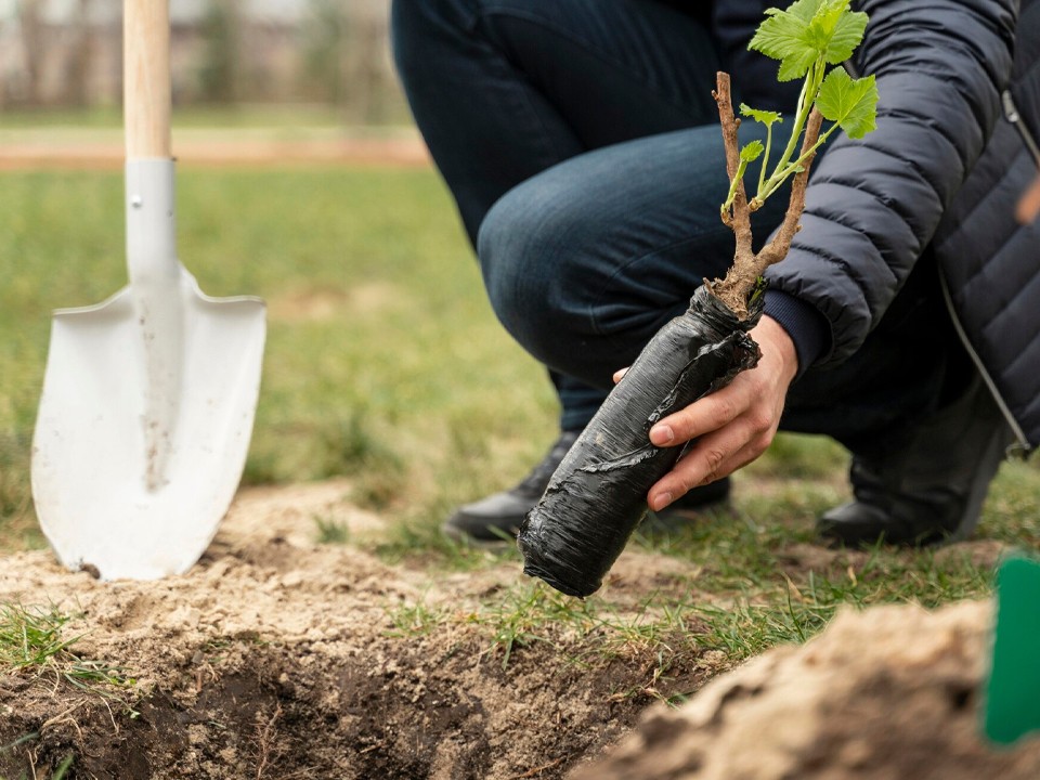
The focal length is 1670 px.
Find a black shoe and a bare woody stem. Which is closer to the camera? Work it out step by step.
Black shoe: at (532, 490), depth ≈ 161.2 cm
Bare woody stem: at (742, 212), depth ≈ 108.9 cm
Compare the depths: 108.9 < 161.2
Closer: bare woody stem
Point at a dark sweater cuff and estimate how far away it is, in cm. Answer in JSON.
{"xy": [800, 326], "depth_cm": 116.2}
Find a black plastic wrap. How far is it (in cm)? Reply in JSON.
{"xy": [625, 446], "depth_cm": 110.5}
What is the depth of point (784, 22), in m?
1.058
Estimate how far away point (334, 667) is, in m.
1.268
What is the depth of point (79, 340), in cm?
153.8
